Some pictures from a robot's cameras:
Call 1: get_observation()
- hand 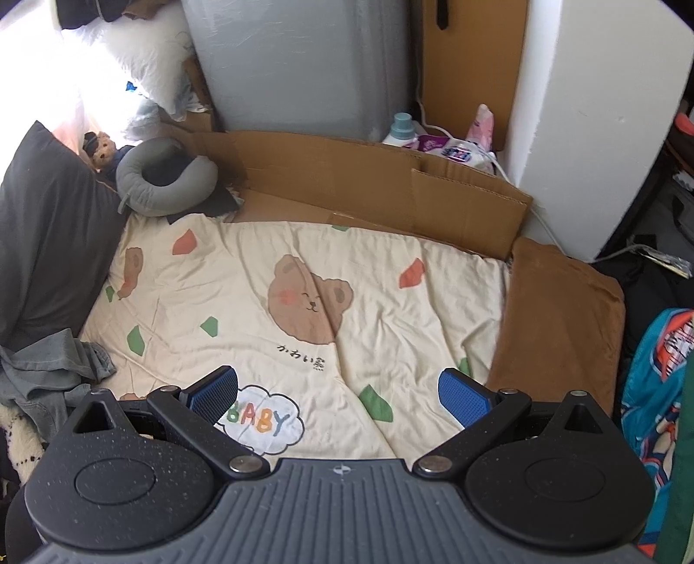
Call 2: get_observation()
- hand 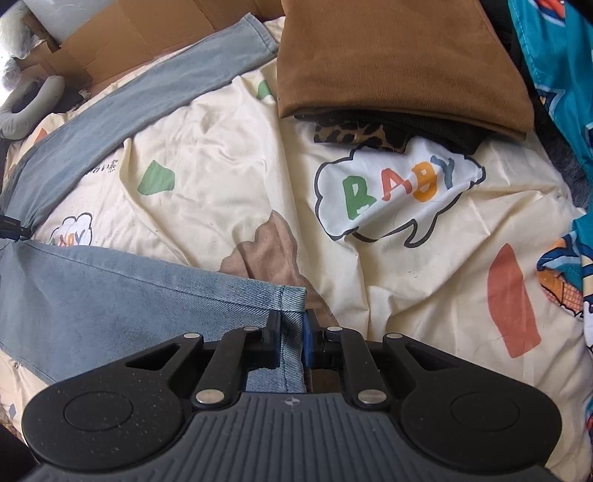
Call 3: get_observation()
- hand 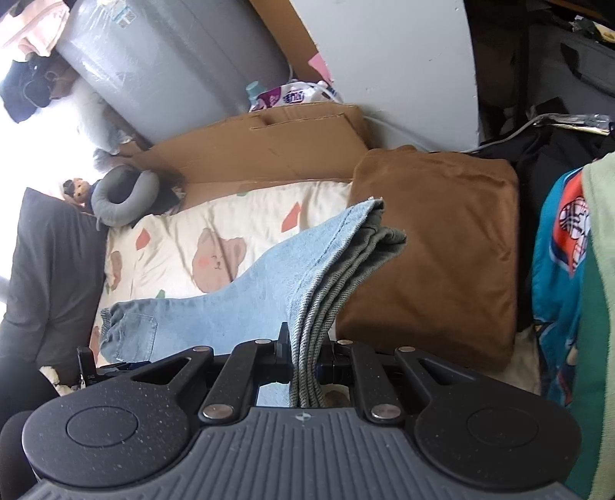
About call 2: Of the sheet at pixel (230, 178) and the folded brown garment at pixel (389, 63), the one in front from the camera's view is the folded brown garment.
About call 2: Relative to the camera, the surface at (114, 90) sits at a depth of 46.6 centimetres.
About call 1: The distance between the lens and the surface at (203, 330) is 66.3 centimetres.
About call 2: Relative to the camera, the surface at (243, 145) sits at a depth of 29.9 centimetres.
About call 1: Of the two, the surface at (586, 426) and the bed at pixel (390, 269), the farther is the bed at pixel (390, 269).
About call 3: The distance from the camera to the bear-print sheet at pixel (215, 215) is 78.1 centimetres.
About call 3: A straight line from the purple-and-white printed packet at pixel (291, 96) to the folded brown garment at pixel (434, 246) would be 42.9 centimetres long.
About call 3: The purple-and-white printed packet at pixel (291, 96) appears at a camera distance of 53.8 centimetres.
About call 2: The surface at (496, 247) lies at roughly 18.9 centimetres from the camera.
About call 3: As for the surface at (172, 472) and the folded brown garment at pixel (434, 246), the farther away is the folded brown garment at pixel (434, 246).
